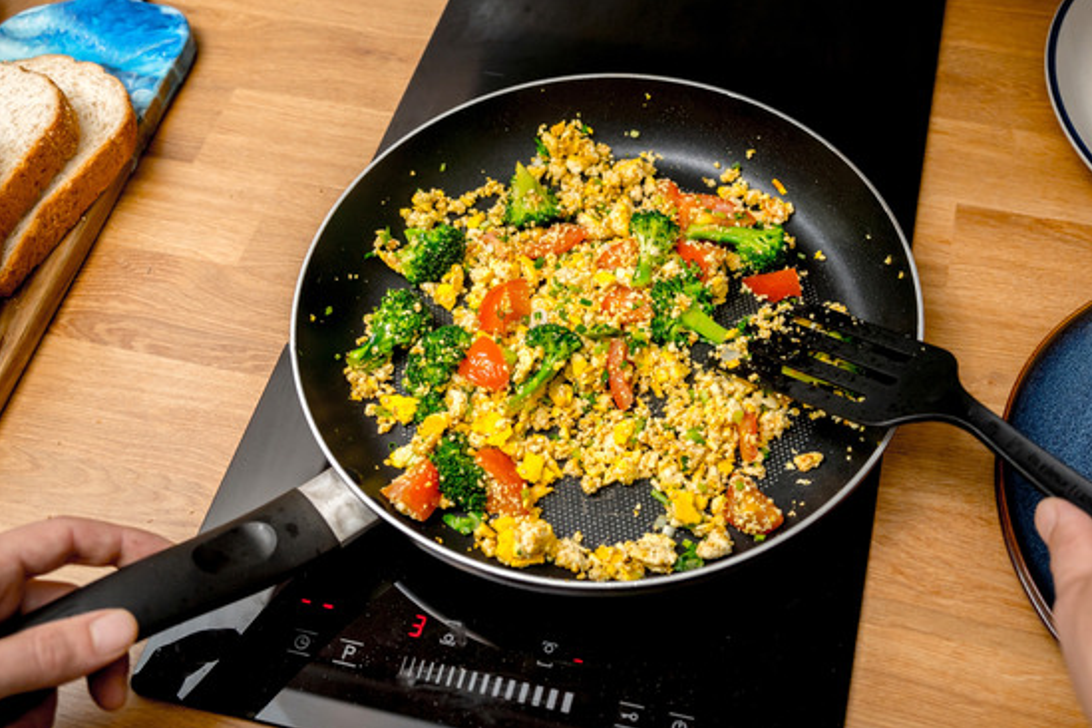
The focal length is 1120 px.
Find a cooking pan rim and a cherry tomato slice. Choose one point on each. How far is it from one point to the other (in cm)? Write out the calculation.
Cooking pan rim: pixel (528, 573), depth ≈ 43.7 cm
Cherry tomato slice: pixel (705, 209), depth ≈ 53.8 cm
Gap across the image ≈ 17.6 cm
Depth gap = 53.8 - 43.7 = 10.1 cm
Total distance = sqrt(gap across the image^2 + depth gap^2) = sqrt(17.6^2 + 10.1^2) = 20.3 cm
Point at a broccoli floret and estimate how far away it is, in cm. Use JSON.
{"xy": [748, 243], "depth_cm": 52.0}
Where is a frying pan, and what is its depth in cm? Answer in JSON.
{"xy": [359, 281], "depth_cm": 53.1}
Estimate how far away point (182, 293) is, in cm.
54.7
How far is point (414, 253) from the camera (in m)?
0.523
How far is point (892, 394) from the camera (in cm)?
44.3
